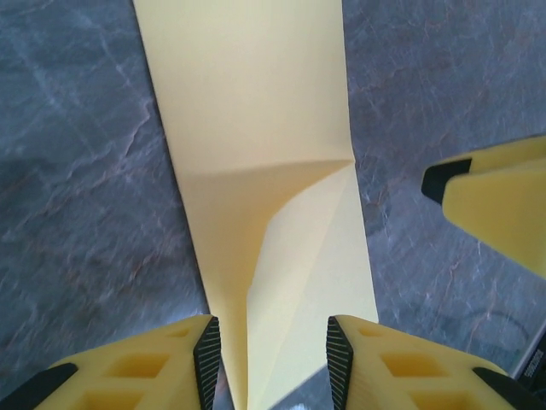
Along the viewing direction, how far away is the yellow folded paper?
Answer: 5.2 in
